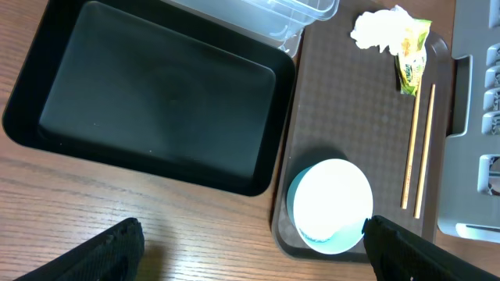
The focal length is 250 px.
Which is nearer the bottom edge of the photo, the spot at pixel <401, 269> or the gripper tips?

the spot at pixel <401, 269>

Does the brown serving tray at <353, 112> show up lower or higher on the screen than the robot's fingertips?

higher

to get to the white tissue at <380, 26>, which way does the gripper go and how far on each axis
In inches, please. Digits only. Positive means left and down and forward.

-7.9, -2.4, 14.1

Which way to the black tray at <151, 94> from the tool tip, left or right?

left

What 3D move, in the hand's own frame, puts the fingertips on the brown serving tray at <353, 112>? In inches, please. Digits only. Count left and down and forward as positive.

-6.3, 2.5, 12.1

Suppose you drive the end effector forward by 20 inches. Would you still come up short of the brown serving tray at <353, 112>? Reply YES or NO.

NO

